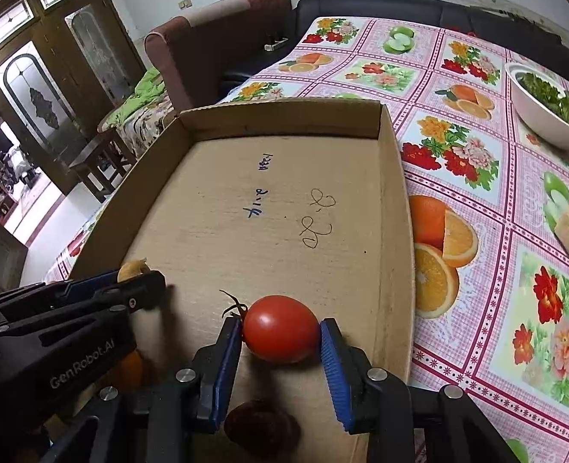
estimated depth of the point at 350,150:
8.4 in.
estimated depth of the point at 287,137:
9.4 in.
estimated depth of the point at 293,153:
8.7 in.
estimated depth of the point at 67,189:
84.4 in.
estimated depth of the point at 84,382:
2.1 in.
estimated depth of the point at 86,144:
87.4 in.
